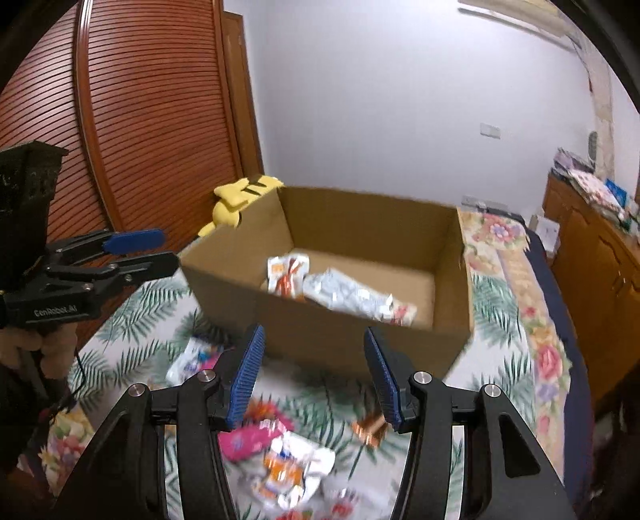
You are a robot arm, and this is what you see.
[INFO] the silver packet at (x=351, y=296) vs the open cardboard box at (x=320, y=328) closest: open cardboard box
[INFO] the small copper-coloured packet at (x=370, y=430) distance to camera (centimetres): 20
[INFO] measured depth of point (x=235, y=77) (centimetres): 149
[INFO] the yellow plush toy at (x=240, y=196) range from camera (centimetres): 100
